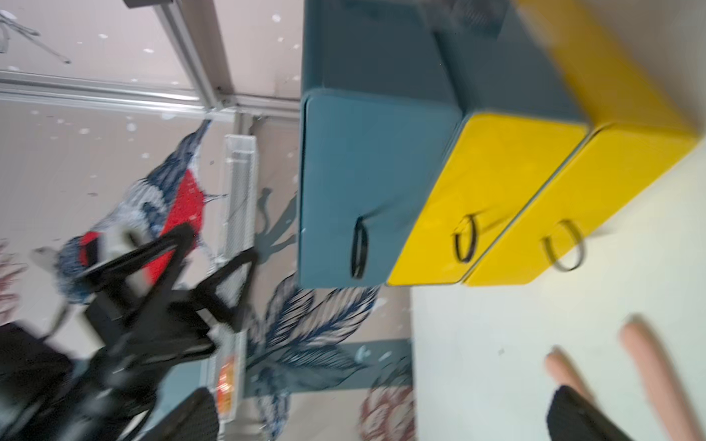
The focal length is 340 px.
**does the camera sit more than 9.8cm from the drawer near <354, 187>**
yes

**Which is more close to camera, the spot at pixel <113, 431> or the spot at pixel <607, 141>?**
spot at pixel <607, 141>

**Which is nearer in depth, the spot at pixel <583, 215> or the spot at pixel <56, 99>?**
spot at pixel <583, 215>

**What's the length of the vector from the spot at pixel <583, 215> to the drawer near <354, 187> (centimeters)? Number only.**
16.8

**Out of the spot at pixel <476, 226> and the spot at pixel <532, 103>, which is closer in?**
spot at pixel <532, 103>

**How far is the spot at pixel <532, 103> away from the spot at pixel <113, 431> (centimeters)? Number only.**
37.5

